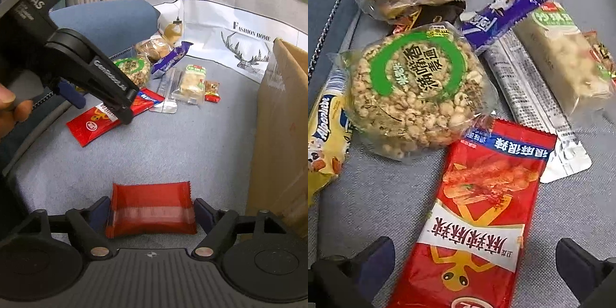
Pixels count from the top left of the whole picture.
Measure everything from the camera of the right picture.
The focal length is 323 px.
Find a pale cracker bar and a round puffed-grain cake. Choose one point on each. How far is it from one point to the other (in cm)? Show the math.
Pale cracker bar: pixel (566, 58), depth ≈ 21.6 cm
Round puffed-grain cake: pixel (415, 89), depth ≈ 18.1 cm
Gap in the image plane ≈ 10.5 cm
Depth gap = 21.6 - 18.1 = 3.5 cm
Straight-line distance = √(gap in the image plane² + depth gap²) = √(10.5² + 3.5²) = 11.1 cm
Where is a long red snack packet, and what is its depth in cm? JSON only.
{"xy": [478, 222], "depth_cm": 17.3}
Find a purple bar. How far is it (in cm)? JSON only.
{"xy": [512, 6], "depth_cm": 19.0}
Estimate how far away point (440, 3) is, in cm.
23.9
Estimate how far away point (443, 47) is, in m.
0.189
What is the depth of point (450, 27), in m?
0.194
